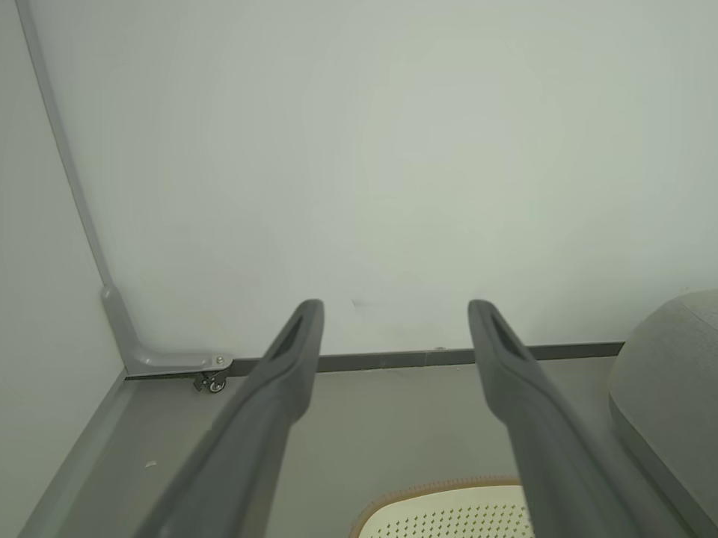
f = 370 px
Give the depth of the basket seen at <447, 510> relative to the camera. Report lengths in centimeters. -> approx. 48.7 cm
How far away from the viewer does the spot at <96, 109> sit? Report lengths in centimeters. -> approx. 64.2 cm
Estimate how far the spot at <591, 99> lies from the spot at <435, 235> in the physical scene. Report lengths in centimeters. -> approx. 39.4 cm
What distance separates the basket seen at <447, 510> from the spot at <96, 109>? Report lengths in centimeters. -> approx. 83.2 cm
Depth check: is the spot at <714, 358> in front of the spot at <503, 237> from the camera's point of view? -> yes
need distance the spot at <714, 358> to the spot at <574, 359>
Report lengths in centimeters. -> approx. 46.4 cm
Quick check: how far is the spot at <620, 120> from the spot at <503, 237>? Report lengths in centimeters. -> approx. 32.1 cm
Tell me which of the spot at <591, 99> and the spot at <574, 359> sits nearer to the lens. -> the spot at <591, 99>
